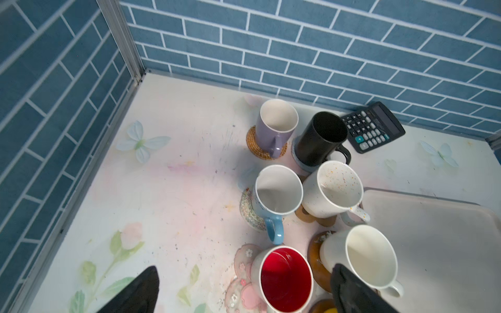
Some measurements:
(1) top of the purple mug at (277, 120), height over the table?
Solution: Measured up from the table, the highest point of the purple mug at (277, 120) is at 3.7in.
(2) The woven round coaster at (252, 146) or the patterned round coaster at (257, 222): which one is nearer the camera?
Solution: Between the woven round coaster at (252, 146) and the patterned round coaster at (257, 222), the lens is nearest to the patterned round coaster.
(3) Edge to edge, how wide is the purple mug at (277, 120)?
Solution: The span of the purple mug at (277, 120) from edge to edge is 3.2in.
